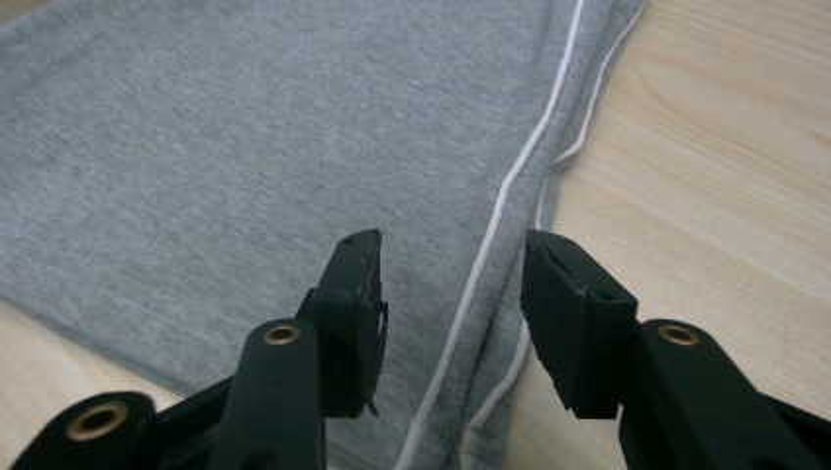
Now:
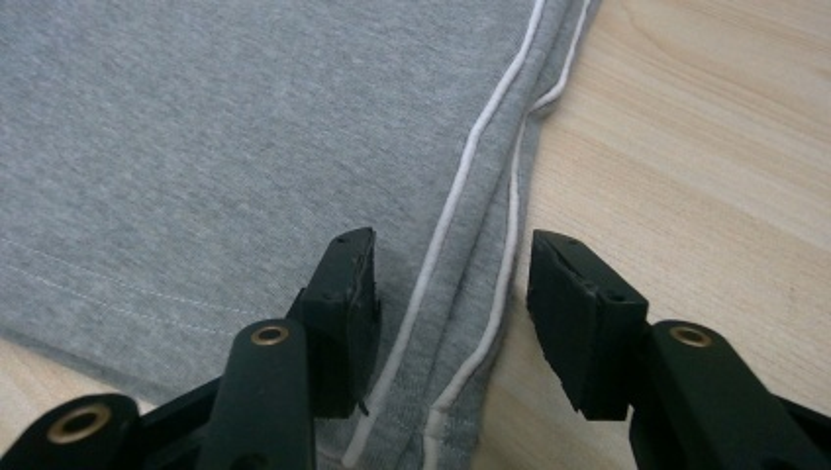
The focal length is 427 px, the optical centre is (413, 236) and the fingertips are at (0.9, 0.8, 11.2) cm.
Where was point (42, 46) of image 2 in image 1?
[122, 92]
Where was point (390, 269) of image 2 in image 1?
[427, 299]
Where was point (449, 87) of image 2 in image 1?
[481, 140]
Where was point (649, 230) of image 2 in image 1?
[658, 274]
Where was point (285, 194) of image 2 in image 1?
[334, 231]
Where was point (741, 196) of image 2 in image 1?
[741, 247]
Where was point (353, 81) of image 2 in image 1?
[395, 132]
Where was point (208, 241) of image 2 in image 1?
[266, 270]
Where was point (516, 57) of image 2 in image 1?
[542, 119]
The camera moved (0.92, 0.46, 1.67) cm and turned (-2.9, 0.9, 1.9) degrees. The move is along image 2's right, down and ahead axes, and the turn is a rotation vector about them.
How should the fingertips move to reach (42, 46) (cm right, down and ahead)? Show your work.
In image 1: (122, 92)
Lens distortion: small
Without the rotation = (122, 92) rotated by (2.9, -0.9, -1.9) degrees = (101, 76)
Shift in x = 101 - 42 = 59 px
Pixels from centre = 101 - 413 = -312 px
Depth = (focal length * move right - pixels from centre * move ahead) / shift = (427 * 0.92 - (-312) * 1.67) / 59 = (392.84 - (-521.04)) / 59 = 913.88 / 59 = 15.5 cm
Right of the camera ~ -13.6 cm
Down from the camera ~ -7.0 cm
Offset = (right, down, depth) - fingertips = (-13.6, -7.0, 15.5) - (0.9, 0.8, 11.2) = (-14.5, -7.8, 4.3) cm
Is that point where the fingertips would close? no
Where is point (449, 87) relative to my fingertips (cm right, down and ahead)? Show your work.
In image 1: (481, 140)
Lens distortion: small
Without the rotation = (481, 140) rotated by (2.9, -0.9, -1.9) degrees = (471, 115)
Shift in y = 115 - 87 = 28 px
Pixels from centre = 115 - 236 = -121 px
Depth = (focal length * move down - pixels from centre * move ahead) / shift = (427 * 0.46 - (-121) * 1.67) / 28 = (196.42 - (-202.07)) / 28 = 398.49 / 28 = 14.2 cm
Right of the camera = (x - centre x) * depth / focal length = (449 - 413) * 14.2 / 427 = 1.2 cm
Down from the camera = (y - centre y) * depth / focal length = (87 - 236) * 14.2 / 427 = -5.0 cm
Offset = (right, down, depth) - fingertips = (1.2, -5.0, 14.2) - (0.9, 0.8, 11.2) = (0.3, -5.8, 3.0) cm
Is that point where the fingertips would close? no
